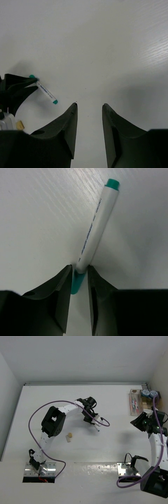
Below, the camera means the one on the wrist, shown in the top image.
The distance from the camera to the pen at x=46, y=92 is 399mm.
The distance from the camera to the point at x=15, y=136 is 35mm.
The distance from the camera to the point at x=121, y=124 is 85mm.
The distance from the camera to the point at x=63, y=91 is 364mm.
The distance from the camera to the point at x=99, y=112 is 313mm.
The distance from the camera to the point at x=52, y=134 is 70mm.
